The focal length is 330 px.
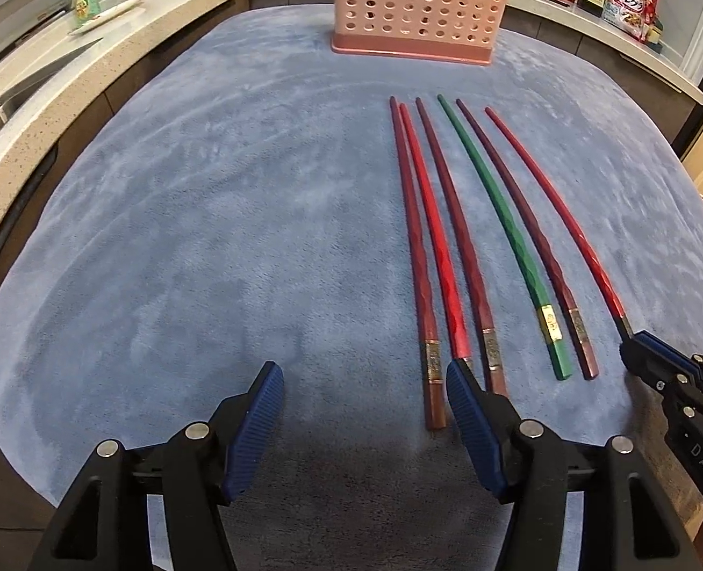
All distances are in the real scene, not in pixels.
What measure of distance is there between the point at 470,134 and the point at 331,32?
253 mm

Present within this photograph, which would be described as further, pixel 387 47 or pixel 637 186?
pixel 387 47

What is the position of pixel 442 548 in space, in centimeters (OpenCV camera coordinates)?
(3.7, 11.2, 10.3)

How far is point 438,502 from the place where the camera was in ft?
0.374

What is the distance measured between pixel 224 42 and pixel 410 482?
19.02 inches

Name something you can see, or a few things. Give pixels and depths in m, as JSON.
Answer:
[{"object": "blue-grey mat", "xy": [200, 231], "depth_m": 0.173}]

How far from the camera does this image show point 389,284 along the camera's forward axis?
16.2cm

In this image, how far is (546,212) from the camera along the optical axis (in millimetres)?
190

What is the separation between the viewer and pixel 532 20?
49.5 cm

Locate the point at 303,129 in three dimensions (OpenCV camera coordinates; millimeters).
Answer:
(-35, -111, 217)

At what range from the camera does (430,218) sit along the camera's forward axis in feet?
0.588

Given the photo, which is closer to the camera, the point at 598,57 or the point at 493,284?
the point at 493,284

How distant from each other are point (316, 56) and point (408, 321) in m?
0.295

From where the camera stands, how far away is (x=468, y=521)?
10.9 cm

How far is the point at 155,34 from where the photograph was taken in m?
0.296

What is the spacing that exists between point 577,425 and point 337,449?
119 mm

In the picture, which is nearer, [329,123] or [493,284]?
[493,284]

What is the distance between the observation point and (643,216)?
0.645ft
